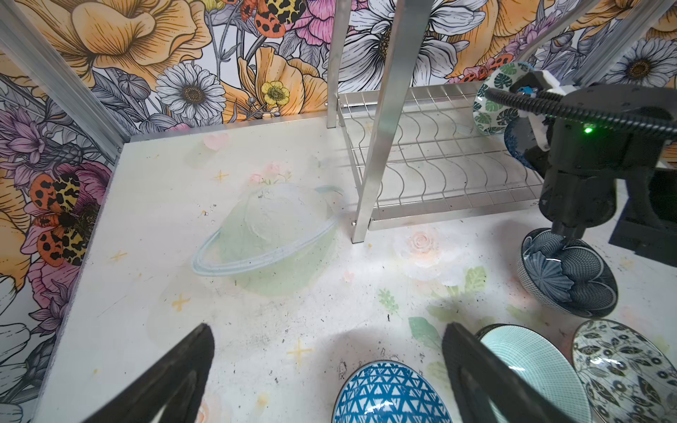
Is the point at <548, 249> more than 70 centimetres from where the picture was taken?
No.

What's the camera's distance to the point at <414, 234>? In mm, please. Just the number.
408

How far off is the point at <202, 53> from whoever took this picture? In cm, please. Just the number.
44.1

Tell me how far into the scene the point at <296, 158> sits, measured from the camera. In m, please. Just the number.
0.489

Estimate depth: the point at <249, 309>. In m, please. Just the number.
0.342

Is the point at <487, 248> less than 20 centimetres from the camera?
No.

